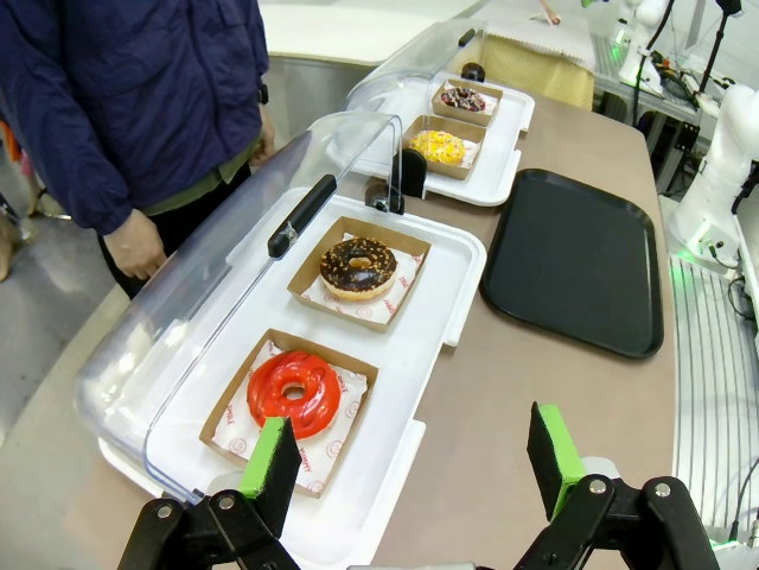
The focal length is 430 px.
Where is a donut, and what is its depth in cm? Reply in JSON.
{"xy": [297, 368], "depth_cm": 41.0}
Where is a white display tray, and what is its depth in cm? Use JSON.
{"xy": [336, 529], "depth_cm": 34.3}
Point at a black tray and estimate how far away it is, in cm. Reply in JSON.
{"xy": [573, 267], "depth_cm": 57.3}
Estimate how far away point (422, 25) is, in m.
1.290
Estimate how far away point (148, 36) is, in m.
0.451
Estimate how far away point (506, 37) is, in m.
1.222
